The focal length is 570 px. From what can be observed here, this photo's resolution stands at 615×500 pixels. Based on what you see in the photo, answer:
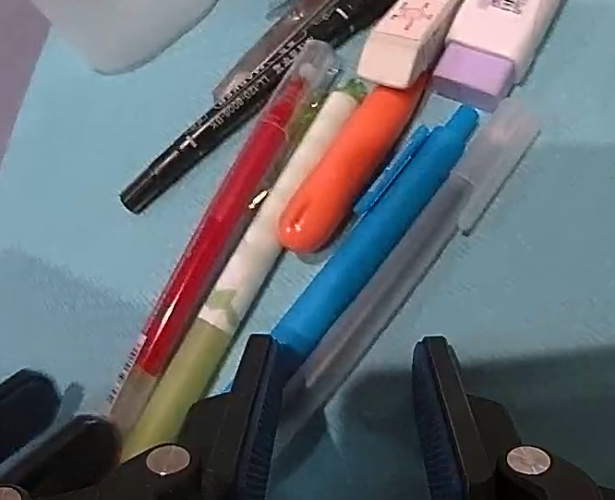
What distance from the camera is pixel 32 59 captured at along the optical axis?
0.232 metres

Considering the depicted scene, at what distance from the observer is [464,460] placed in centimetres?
8.0

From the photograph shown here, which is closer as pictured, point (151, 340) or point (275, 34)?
point (151, 340)

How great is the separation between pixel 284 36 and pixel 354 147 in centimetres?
5.7

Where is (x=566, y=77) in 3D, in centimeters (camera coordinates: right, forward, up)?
(7.4, 14.6, 4.9)

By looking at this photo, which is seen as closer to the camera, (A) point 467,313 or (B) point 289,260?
(A) point 467,313

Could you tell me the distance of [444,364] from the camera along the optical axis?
108 millimetres

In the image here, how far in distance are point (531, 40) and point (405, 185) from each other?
5.5cm

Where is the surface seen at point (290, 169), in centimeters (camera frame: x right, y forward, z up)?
(-0.5, 15.2, 2.2)

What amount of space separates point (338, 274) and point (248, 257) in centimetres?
2.5

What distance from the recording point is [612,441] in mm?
107

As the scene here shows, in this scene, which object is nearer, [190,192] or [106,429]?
[106,429]

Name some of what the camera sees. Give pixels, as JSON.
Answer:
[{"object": "clear pen", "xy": [408, 259]}]

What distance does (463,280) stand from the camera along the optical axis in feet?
0.437

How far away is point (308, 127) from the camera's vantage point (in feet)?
0.530

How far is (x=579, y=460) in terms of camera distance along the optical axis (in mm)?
108

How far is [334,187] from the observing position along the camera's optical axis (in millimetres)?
142

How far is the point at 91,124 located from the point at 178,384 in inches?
4.34
